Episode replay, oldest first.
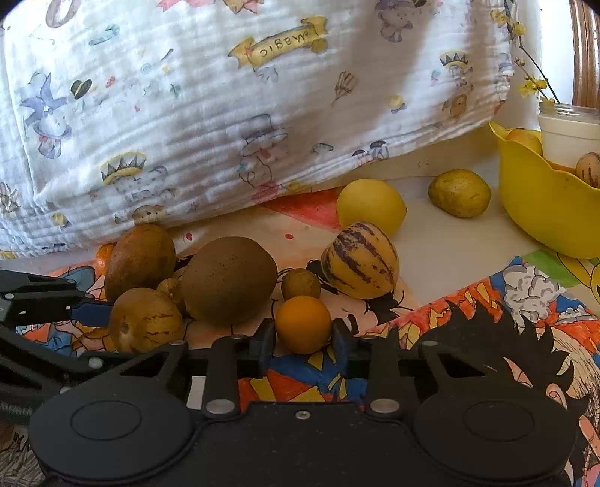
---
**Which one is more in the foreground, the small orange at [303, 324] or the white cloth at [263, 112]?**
the small orange

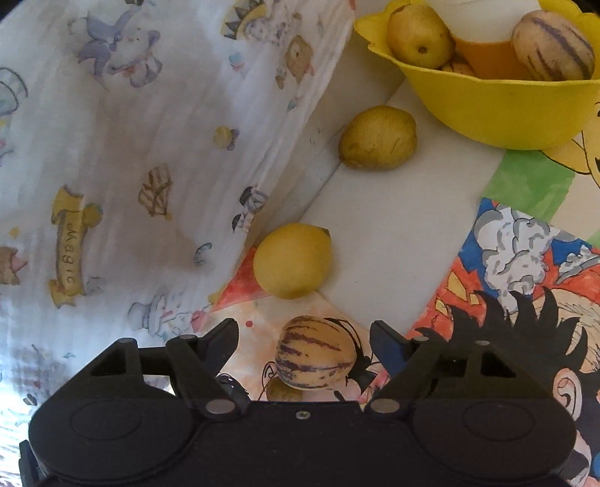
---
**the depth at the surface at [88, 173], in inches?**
4.1 in

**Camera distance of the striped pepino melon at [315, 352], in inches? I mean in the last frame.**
6.0 in

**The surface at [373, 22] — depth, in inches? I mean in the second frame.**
6.3 in

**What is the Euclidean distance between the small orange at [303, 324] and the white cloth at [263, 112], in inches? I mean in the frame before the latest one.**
5.5 in

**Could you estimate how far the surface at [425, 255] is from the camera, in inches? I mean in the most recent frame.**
7.2 in

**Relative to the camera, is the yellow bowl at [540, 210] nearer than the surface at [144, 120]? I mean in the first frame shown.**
no

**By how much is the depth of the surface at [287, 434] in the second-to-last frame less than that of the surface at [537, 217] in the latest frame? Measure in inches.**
3.5 in

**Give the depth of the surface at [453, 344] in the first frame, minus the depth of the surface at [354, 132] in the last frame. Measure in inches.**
-1.9 in

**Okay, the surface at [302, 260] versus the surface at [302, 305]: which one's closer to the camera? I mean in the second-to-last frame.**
the surface at [302, 305]

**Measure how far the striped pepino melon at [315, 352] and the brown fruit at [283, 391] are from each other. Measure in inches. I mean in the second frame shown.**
2.8 in

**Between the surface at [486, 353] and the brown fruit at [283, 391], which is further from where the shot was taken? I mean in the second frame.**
the brown fruit at [283, 391]

